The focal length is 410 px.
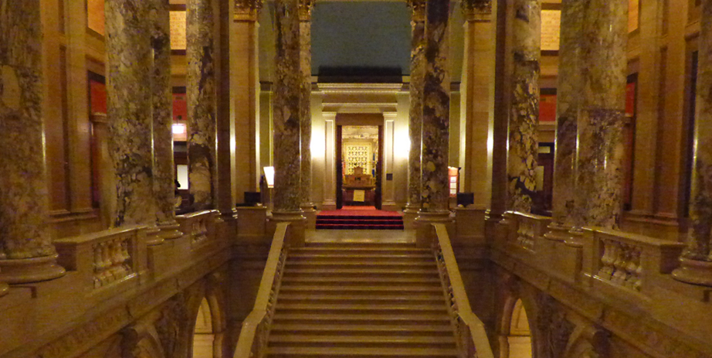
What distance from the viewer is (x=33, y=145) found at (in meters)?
3.80

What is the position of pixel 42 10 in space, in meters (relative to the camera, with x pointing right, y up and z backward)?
(-7.41, 3.98, -9.70)

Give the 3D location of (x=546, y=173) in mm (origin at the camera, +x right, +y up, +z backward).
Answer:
(7091, 201, -15258)

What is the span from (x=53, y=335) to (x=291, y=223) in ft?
17.0

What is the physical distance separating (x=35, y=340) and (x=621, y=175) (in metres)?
6.69

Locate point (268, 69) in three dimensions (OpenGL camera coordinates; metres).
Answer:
(-3.69, 4.62, -17.27)

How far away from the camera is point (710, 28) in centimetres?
372

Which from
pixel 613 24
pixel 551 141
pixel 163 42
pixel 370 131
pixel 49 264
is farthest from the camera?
pixel 370 131

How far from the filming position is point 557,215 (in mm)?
6145

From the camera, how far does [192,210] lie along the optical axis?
817 centimetres

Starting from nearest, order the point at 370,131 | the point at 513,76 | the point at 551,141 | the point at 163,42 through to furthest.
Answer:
the point at 163,42 < the point at 513,76 < the point at 551,141 < the point at 370,131

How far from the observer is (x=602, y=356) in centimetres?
450

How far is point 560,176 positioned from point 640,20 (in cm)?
763

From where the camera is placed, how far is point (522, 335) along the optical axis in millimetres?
8164

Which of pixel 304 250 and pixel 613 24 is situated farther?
pixel 304 250

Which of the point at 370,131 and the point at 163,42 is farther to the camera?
the point at 370,131

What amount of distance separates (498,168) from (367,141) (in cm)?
1238

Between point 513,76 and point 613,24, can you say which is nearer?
point 613,24

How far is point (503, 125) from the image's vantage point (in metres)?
8.41

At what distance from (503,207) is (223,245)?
223 inches

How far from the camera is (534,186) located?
792 cm

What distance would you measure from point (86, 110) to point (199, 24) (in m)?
5.03

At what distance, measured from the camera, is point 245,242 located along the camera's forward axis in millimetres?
8398
